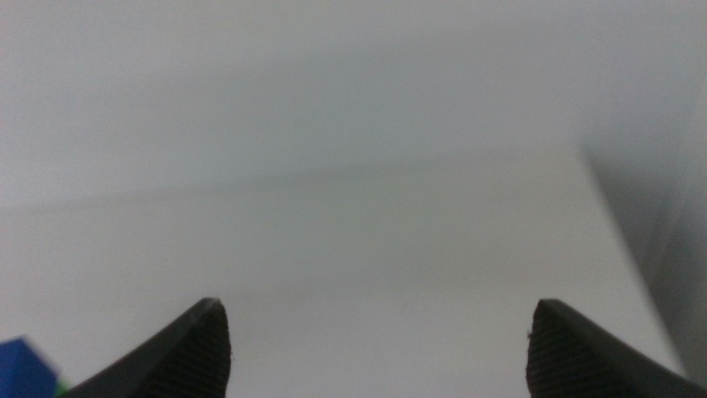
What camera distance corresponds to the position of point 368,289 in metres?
0.53

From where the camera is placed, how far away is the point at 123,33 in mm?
559

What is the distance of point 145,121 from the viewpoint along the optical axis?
0.63 metres

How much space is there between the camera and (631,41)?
1.798 feet

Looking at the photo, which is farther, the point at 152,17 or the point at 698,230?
the point at 698,230

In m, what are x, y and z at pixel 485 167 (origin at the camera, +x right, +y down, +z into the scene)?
(0.181, -0.044, 0.650)

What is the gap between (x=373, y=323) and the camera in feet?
1.64

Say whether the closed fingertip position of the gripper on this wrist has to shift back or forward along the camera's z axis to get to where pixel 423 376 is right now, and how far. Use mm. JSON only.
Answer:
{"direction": "forward", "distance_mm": 331}

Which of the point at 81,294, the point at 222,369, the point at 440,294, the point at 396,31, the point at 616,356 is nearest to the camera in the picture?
the point at 616,356

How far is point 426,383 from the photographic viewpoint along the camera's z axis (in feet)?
1.46

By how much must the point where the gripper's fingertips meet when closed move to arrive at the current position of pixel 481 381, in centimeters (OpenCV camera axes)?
(11.0, 12.5, 31.8)

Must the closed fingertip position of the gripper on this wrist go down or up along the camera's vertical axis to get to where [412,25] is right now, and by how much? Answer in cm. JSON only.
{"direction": "up", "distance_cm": 22.2}

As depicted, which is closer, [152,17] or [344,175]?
[152,17]

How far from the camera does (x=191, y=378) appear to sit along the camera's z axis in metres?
0.10

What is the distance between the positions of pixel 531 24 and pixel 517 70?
5.3cm

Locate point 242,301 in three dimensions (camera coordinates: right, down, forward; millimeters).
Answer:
(-114, 110, 549)

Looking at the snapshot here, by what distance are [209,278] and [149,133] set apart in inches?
8.25

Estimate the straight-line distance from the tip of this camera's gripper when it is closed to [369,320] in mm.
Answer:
395

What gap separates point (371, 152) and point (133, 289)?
0.34 m

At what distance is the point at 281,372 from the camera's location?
0.47 metres

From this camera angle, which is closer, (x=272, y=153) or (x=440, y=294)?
(x=440, y=294)

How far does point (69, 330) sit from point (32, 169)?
0.26m

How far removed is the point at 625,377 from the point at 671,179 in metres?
0.70

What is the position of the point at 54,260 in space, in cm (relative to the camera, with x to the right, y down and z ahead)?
(-37.8, 7.6, 65.1)

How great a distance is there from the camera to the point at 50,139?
657 millimetres

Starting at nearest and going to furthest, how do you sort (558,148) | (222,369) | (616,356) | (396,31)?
(616,356)
(222,369)
(396,31)
(558,148)

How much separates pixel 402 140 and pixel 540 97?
17.1 cm
